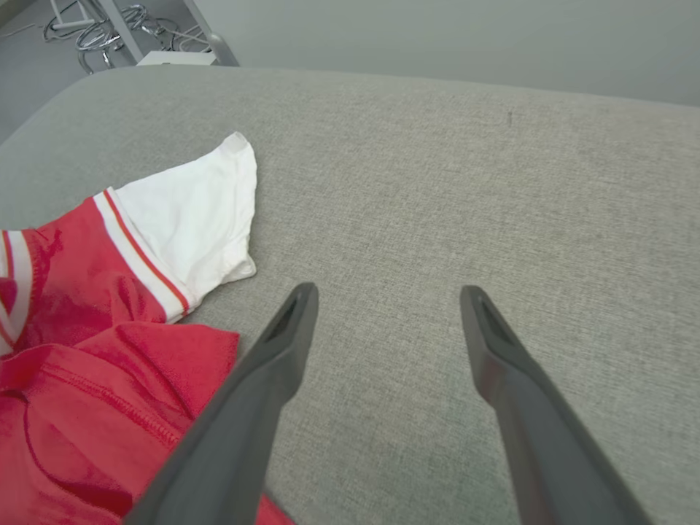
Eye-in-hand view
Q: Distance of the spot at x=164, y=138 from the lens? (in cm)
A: 33.5 centimeters
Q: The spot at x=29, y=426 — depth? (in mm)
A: 177 millimeters
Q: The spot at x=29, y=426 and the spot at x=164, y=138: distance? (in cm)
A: 24.9 centimeters
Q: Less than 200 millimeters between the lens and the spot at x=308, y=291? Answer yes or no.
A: Yes
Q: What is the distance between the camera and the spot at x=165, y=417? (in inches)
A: 6.8 inches
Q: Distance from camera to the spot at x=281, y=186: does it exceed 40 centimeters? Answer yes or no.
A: No
